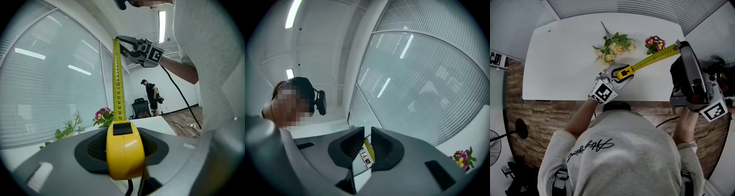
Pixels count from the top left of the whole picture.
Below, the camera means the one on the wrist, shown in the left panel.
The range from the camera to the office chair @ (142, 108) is 1.75 m.
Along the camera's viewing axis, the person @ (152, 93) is 2.04 m out.
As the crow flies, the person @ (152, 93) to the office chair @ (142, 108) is 0.72 m.
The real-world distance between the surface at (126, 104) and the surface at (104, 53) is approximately 1.26 m.
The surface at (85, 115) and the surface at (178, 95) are 3.50 m apart.
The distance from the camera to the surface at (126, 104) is 1.50 m.
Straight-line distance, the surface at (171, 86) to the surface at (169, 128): 3.18 m.
